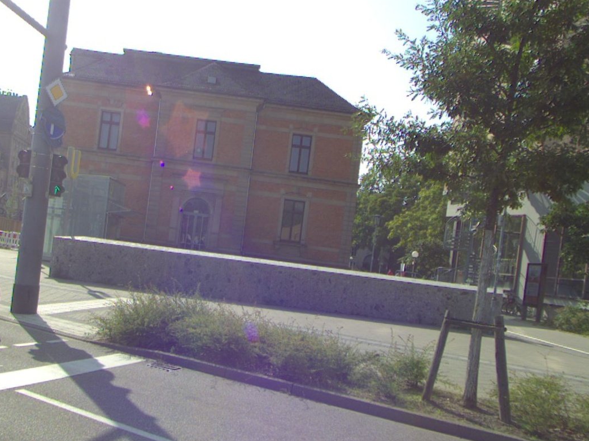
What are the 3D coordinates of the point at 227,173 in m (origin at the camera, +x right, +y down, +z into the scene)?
(-4.24, -2.80, 34.78)

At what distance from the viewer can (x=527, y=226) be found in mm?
33317

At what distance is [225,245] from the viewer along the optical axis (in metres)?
34.6

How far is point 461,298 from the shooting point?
17.8 meters

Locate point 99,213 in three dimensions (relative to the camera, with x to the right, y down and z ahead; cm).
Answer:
(-921, -36, 2536)

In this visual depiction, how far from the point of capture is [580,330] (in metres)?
23.4

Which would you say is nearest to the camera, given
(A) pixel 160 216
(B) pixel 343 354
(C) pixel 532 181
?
(C) pixel 532 181

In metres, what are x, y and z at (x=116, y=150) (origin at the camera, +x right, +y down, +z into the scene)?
(-11.46, -4.37, 34.81)

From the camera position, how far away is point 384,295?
17.8 metres

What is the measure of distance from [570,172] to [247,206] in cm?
2973

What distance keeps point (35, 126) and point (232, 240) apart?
79.8 feet

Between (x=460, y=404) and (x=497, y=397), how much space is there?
437 millimetres

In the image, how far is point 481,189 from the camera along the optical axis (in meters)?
7.22

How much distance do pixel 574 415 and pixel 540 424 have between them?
42.2 inches

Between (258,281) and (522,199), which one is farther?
(258,281)

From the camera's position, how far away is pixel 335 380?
25.9ft

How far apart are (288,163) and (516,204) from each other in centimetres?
2898

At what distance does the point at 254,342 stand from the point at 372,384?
193 centimetres

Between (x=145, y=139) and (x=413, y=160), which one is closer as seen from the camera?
(x=413, y=160)

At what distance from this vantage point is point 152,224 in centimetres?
3386

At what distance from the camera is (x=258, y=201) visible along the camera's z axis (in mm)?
35806

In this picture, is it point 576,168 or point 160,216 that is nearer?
point 576,168

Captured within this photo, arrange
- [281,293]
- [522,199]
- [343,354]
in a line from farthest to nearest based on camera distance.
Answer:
[281,293]
[343,354]
[522,199]
